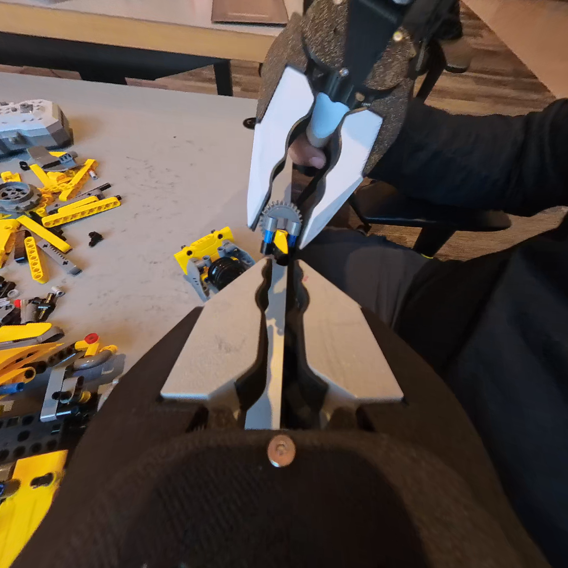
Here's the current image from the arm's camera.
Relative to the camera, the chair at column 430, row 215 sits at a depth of 35.5 centimeters.
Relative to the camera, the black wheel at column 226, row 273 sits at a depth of 21.2 centimeters.
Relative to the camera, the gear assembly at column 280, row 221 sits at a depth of 15.6 centimeters.
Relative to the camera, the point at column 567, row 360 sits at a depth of 16.1 centimeters.
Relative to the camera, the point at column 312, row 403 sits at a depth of 7.5 centimeters.
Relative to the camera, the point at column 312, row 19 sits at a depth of 14.6 centimeters.
